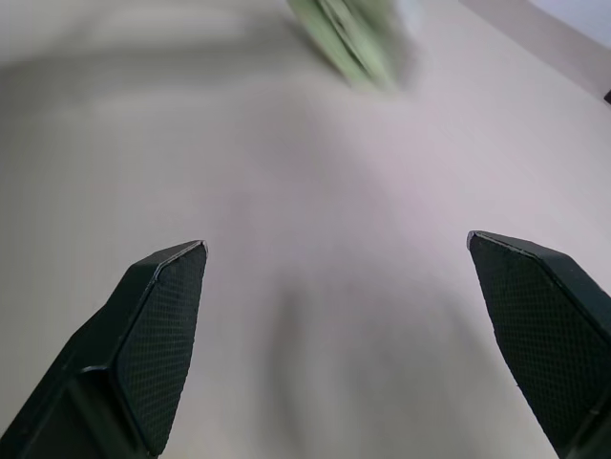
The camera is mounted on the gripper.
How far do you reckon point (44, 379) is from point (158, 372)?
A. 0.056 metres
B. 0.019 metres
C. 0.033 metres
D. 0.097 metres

B

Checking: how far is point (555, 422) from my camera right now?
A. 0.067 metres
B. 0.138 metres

A

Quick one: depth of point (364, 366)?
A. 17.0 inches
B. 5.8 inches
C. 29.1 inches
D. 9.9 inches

B

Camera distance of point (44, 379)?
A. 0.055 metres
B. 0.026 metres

A

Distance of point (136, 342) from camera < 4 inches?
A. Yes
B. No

A

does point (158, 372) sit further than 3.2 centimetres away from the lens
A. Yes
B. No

A

